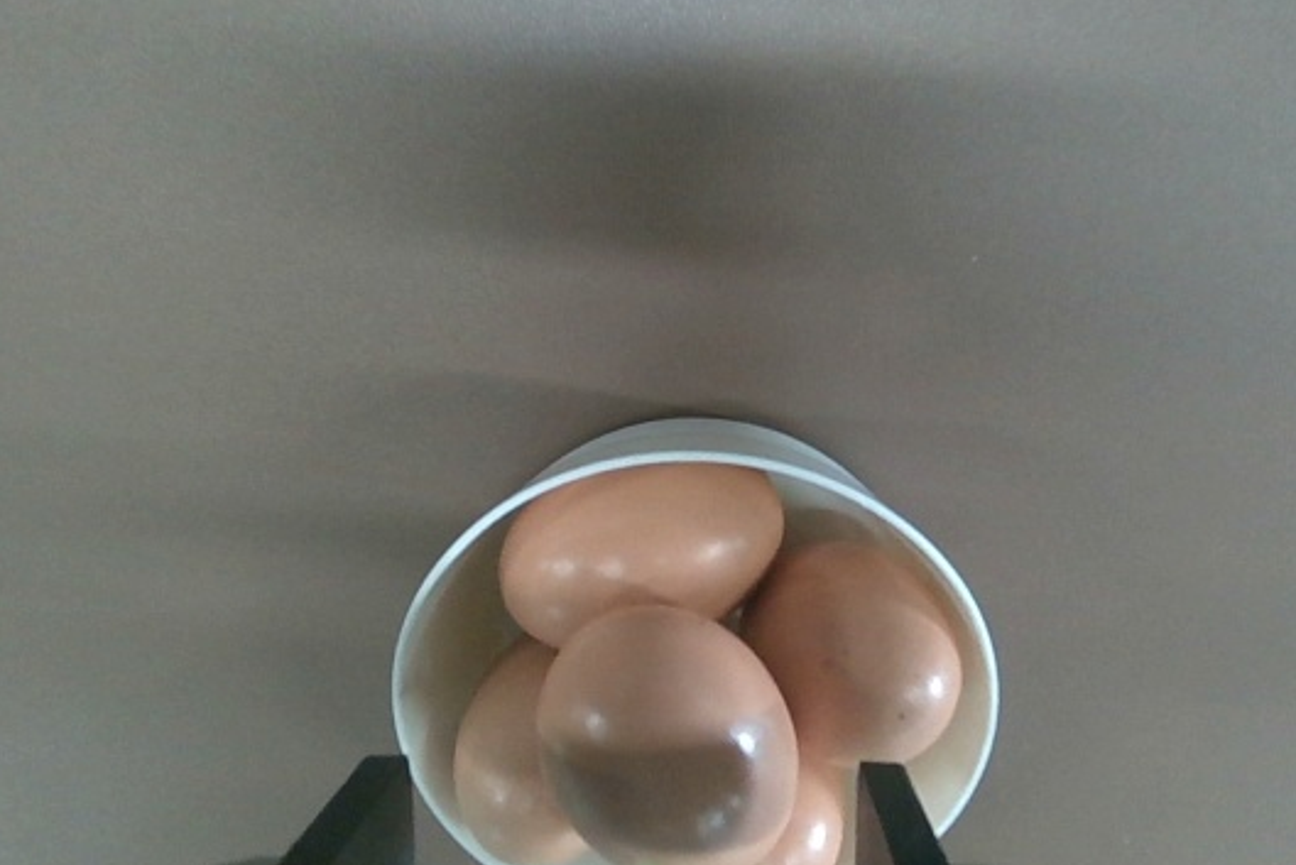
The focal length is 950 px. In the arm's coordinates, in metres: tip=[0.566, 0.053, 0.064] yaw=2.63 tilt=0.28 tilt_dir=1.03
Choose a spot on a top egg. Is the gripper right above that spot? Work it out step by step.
Top egg: pixel (660, 741)
Where the gripper would land: (641, 799)
Gap right in the picture ≈ 0.004 m
Gap up in the picture ≈ 0.018 m
Picture right, in the arm's axes = (cos(yaw), sin(yaw)) = (cos(2.63), sin(2.63)) = (-0.872, 0.490)
Picture up, in the arm's axes = (-sin(yaw), cos(yaw)) = (-0.490, -0.872)
Move = gap right × picture right + gap up × picture up = 0.004 × (-0.872, 0.490) + 0.018 × (-0.490, -0.872) = (-0.012, -0.014) m
New position = tip + move = (0.566, 0.053) + (-0.012, -0.014) = (0.554, 0.039) m
Distance to move = √((-0.012)² + (-0.014)²) = 0.018 m
Lined up (within 0.02 m)? 0.018 < 0.02, so yes
